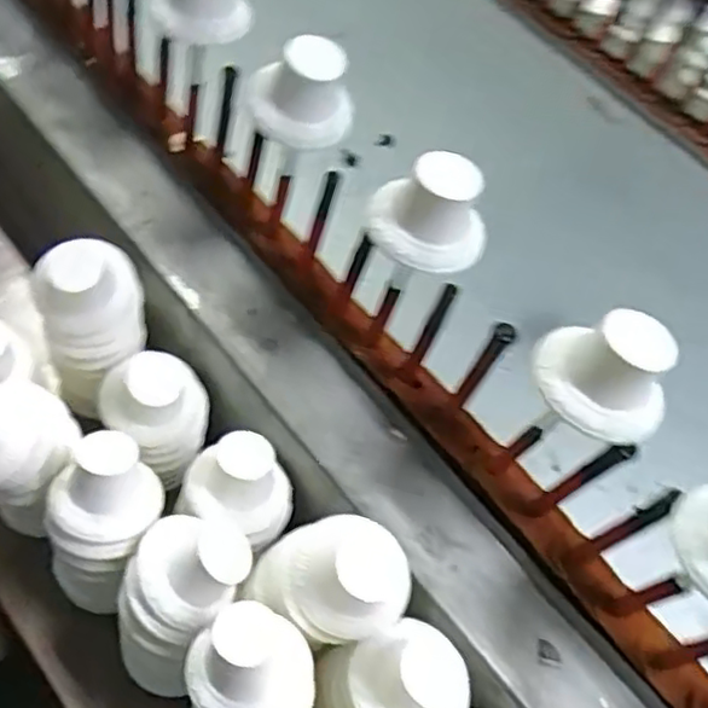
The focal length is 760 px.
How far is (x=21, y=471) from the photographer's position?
2.013ft

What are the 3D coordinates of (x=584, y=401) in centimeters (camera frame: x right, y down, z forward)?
(15.9, 3.3, 55.8)

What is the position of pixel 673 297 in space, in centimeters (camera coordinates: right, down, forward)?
(40.1, -7.2, 101.9)

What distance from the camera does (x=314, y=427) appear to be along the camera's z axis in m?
0.701

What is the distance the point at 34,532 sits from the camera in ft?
2.478

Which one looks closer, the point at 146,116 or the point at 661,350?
the point at 661,350

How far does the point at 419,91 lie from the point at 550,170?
0.331 m

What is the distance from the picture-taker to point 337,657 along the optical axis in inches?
25.69

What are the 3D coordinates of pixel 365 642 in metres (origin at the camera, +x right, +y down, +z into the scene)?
(0.007, 0.231, 0.620)

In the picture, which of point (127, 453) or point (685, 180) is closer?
point (127, 453)

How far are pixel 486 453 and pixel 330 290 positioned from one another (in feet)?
0.724

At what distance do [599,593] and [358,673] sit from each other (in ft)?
0.721

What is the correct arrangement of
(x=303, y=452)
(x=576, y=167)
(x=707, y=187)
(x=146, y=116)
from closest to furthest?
(x=303, y=452) → (x=146, y=116) → (x=707, y=187) → (x=576, y=167)

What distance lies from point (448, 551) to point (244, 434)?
8.19 inches

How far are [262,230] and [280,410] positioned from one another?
211 mm

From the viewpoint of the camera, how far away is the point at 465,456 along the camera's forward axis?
72.6 centimetres

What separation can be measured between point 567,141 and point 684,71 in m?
0.180

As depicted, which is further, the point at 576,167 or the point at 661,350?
the point at 576,167

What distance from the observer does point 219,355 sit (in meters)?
0.750

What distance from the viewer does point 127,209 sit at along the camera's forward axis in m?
0.775

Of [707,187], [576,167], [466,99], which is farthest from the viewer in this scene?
[466,99]

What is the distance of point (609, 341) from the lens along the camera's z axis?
54.9cm

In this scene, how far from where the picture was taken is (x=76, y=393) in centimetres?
79.8
